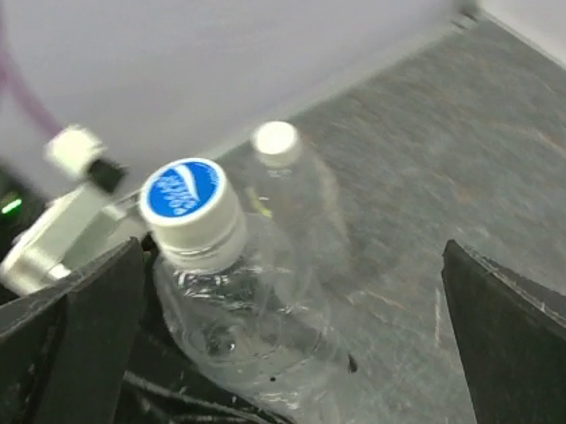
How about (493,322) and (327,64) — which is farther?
(327,64)

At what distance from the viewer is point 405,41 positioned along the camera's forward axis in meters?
0.91

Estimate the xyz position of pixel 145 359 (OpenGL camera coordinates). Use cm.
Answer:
(-6.4, -6.9, -25.2)

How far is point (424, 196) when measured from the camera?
681mm

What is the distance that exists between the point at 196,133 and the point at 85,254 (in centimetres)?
63.5

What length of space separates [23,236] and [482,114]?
0.67m

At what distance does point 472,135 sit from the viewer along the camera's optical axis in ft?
2.36

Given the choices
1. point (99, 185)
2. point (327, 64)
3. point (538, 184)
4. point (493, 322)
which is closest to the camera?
point (493, 322)

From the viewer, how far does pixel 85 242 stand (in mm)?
220

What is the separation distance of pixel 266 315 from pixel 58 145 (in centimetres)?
11.9

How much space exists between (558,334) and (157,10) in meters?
0.67

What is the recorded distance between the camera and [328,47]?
0.84 metres

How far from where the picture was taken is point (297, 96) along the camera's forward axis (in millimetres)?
882

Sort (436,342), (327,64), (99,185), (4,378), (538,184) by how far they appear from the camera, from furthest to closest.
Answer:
(327,64) > (538,184) > (436,342) > (99,185) > (4,378)

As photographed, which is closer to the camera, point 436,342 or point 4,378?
point 4,378

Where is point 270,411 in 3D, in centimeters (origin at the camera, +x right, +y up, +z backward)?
(-0.6, -10.1, -27.4)

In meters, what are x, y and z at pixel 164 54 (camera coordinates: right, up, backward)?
(-0.162, 0.215, -0.713)

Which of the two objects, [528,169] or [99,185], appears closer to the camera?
[99,185]

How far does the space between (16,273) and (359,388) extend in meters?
0.43

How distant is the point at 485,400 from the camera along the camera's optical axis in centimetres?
11.9

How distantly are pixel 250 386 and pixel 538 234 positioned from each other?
48.5 cm

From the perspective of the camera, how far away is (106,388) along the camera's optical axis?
0.12 meters

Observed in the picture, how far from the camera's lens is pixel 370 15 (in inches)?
32.81
